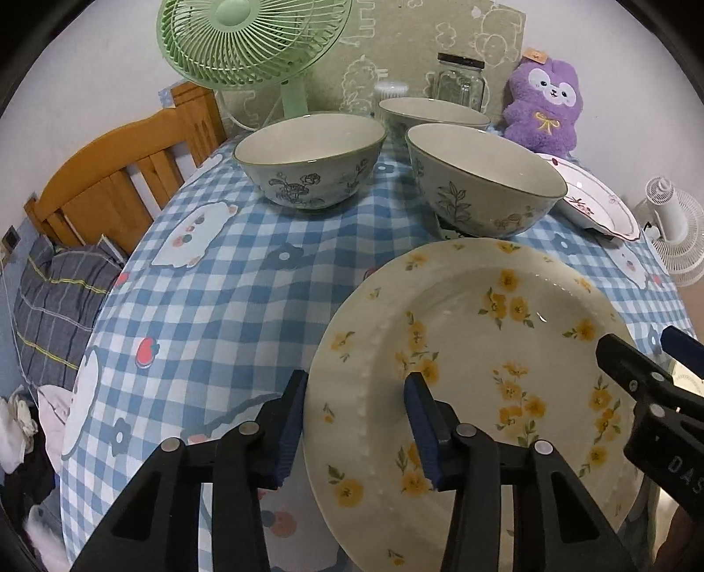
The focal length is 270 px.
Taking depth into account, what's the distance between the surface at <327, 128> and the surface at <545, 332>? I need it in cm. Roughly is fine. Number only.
26
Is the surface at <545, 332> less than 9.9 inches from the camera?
Yes.
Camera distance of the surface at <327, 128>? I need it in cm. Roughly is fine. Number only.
22
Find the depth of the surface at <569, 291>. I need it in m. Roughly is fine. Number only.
0.13
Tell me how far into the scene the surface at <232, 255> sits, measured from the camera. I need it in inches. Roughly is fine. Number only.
8
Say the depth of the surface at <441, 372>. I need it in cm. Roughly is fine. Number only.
14
